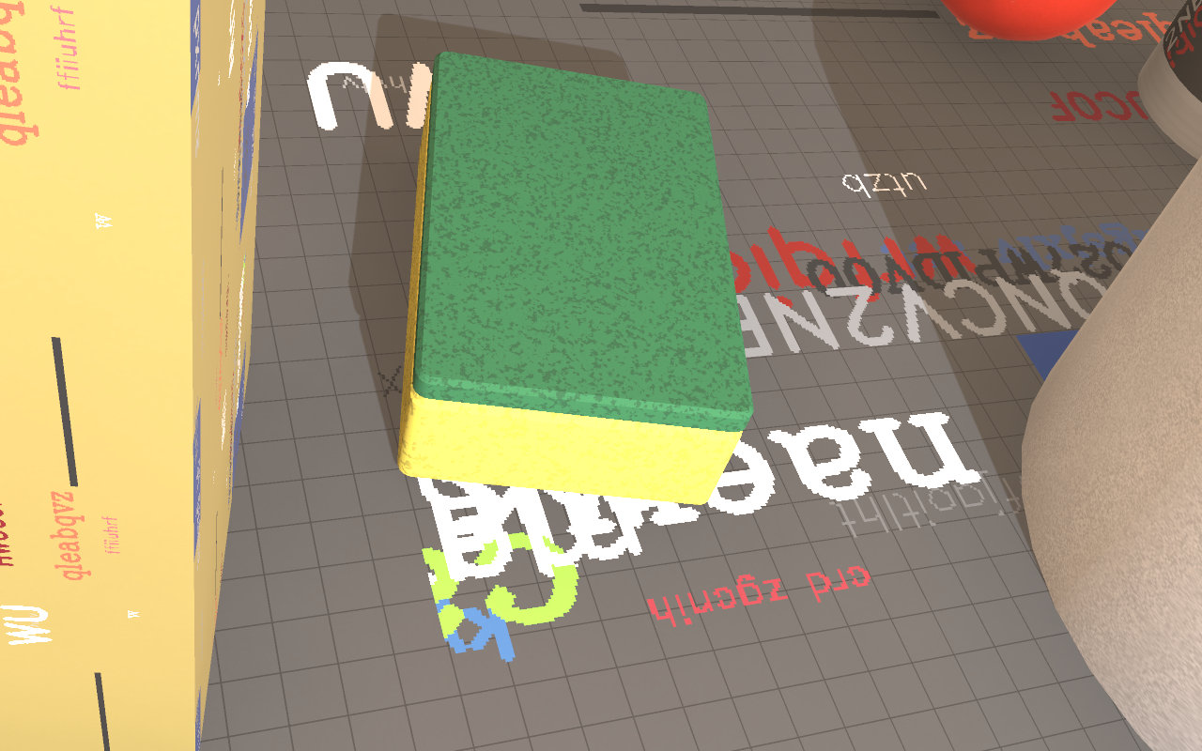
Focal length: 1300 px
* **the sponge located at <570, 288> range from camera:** 25.1 cm.
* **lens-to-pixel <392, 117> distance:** 32.0 cm.
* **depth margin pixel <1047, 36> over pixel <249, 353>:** 13.5 cm.
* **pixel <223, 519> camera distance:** 21.8 cm.
